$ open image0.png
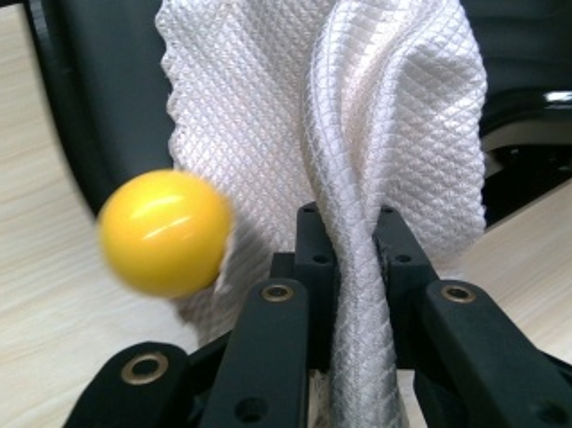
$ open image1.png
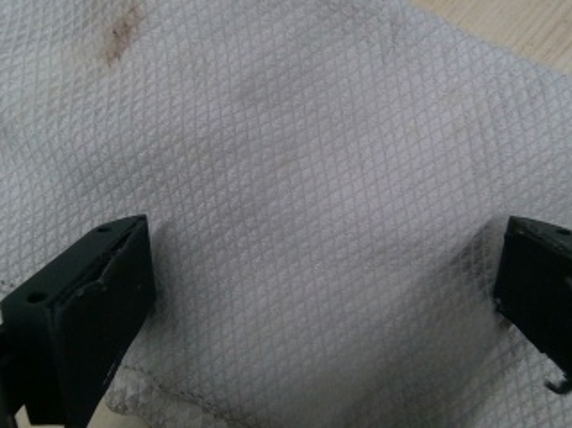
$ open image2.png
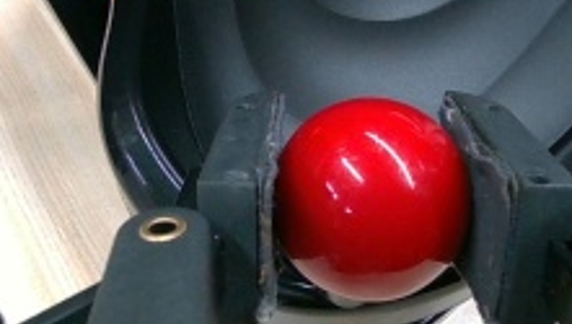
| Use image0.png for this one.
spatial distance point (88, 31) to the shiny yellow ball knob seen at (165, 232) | 8.8cm |
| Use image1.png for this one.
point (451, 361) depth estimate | 10.1cm |
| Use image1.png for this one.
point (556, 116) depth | 10.2cm |
